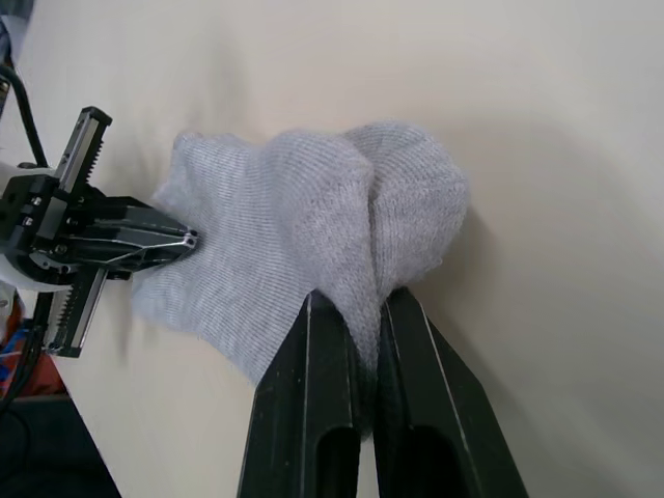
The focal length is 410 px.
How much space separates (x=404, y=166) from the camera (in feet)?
0.279

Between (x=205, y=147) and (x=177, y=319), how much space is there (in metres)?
0.070

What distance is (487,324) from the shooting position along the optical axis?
10.4 centimetres

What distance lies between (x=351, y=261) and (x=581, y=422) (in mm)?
68

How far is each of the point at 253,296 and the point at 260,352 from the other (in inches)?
0.70

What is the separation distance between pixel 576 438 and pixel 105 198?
21.0 cm

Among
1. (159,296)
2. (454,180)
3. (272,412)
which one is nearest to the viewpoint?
(272,412)

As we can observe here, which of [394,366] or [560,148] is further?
[560,148]

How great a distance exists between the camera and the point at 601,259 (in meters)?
0.094

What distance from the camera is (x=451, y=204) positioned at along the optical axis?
0.085 metres

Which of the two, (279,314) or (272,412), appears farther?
(279,314)

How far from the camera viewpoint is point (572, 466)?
9.2cm

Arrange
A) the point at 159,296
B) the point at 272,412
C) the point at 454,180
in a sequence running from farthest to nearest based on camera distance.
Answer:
1. the point at 159,296
2. the point at 454,180
3. the point at 272,412

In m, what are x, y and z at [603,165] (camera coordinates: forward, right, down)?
(0.096, 0.064, -0.020)

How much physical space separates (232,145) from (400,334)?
0.113 metres

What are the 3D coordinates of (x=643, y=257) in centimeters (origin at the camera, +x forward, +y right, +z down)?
(8.9, 6.8, 0.2)

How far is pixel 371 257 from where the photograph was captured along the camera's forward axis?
7.7cm

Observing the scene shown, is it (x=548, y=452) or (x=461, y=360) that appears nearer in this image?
(x=461, y=360)

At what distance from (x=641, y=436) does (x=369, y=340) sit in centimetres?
6.5

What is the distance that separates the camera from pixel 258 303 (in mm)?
117

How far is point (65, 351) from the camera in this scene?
19.4cm

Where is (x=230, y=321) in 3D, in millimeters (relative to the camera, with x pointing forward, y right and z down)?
(126, -32, 23)

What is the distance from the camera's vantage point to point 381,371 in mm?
69
